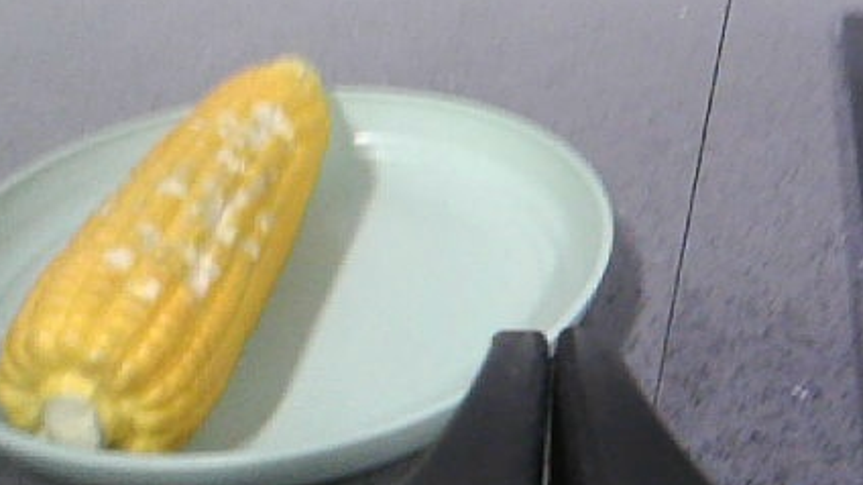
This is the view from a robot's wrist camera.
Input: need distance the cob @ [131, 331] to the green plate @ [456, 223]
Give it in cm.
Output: Best guess: 11.5 centimeters.
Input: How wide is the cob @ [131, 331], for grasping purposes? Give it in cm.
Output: The cob @ [131, 331]: about 4.7 centimeters.
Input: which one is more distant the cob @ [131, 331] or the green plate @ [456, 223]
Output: My answer is the green plate.
